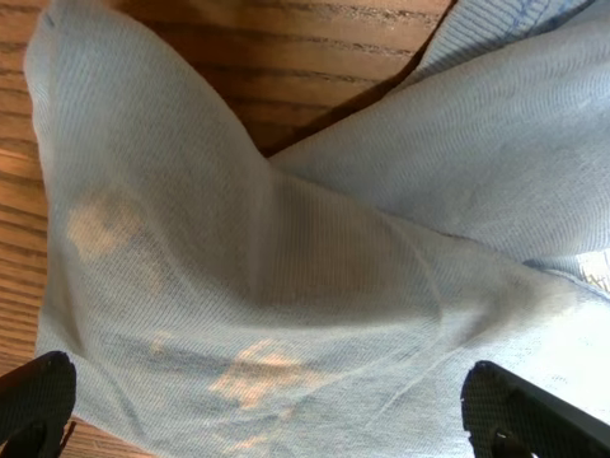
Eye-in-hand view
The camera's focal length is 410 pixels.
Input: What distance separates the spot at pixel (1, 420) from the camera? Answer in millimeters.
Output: 67 millimeters
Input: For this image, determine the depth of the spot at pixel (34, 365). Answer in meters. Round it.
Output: 0.08 meters
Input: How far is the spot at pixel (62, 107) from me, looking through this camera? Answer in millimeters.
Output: 71 millimeters
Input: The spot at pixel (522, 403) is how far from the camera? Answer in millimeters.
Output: 78 millimeters
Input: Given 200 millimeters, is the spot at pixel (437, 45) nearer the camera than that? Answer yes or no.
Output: Yes
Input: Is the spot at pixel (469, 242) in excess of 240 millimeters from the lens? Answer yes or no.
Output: No
